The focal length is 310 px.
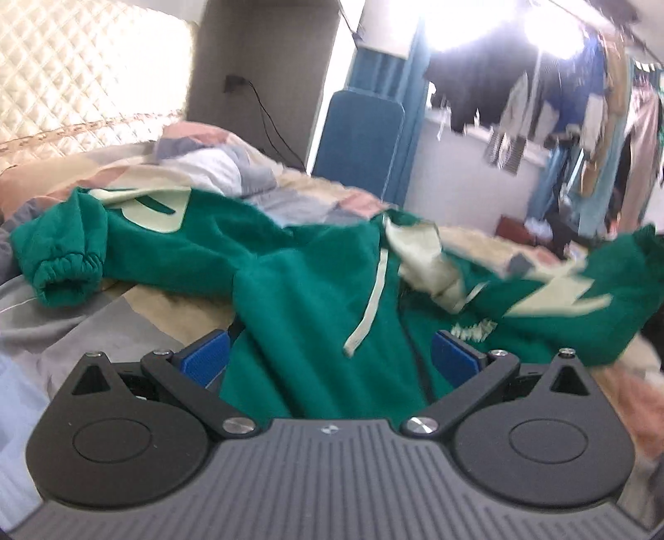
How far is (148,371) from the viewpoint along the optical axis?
0.075m

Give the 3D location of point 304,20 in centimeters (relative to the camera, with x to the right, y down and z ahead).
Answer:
(-14.1, -113.5, 114.0)

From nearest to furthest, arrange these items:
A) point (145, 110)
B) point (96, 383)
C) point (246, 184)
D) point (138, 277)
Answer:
point (96, 383) < point (138, 277) < point (246, 184) < point (145, 110)

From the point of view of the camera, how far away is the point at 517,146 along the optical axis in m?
1.563

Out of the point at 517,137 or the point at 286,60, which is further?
the point at 517,137

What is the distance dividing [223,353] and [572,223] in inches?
88.45

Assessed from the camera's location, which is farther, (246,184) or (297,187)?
(297,187)

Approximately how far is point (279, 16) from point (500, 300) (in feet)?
4.974

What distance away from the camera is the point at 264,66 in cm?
127.2

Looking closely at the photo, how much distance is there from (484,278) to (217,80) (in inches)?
53.08

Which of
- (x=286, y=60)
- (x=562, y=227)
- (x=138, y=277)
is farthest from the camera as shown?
(x=562, y=227)

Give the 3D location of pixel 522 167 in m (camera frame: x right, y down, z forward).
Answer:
(1.529, -0.761, 2.110)

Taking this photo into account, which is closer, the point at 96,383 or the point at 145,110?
the point at 96,383

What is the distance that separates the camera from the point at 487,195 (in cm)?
226.7

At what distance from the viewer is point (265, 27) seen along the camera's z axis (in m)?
1.170

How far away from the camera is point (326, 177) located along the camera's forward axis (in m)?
1.480

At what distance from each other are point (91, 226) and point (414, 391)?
426 mm

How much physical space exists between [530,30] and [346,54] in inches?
41.45

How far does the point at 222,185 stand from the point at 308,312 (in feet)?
1.179

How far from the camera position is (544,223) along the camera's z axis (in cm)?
194.1

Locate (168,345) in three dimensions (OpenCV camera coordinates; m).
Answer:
(-0.176, 0.090, 0.287)

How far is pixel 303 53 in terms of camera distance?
4.028ft

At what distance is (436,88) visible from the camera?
166.5 cm
